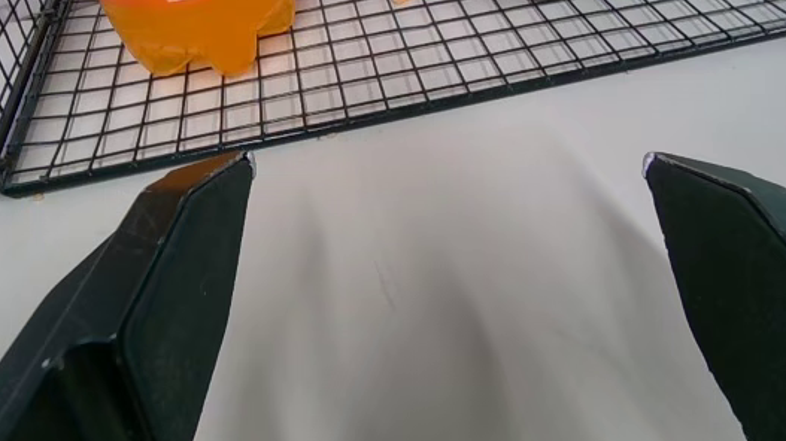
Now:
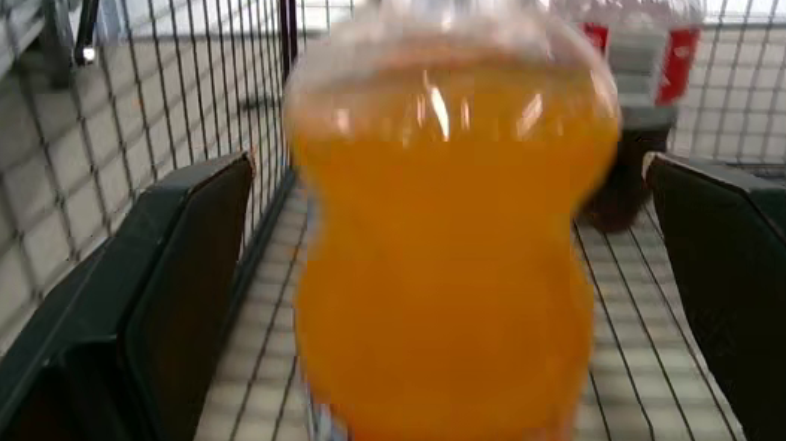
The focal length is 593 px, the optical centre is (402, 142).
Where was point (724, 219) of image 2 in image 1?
on the gripper
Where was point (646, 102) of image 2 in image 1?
out of view
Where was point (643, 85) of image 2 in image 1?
out of view
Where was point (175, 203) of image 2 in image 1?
on the gripper
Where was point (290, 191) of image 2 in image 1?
out of view
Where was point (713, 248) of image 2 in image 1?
on the gripper
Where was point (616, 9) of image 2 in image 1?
out of view
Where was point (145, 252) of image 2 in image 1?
on the gripper
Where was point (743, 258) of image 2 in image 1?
on the gripper
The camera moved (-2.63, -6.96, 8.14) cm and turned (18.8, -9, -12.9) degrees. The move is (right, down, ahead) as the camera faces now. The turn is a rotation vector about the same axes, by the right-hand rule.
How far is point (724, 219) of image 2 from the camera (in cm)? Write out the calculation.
Match in image 1: it moves with the camera, so can't triangulate
Depth ≈ 8.1 cm
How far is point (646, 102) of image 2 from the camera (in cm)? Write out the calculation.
Match in image 1: out of view, so can't triangulate
Depth ≈ 24.4 cm
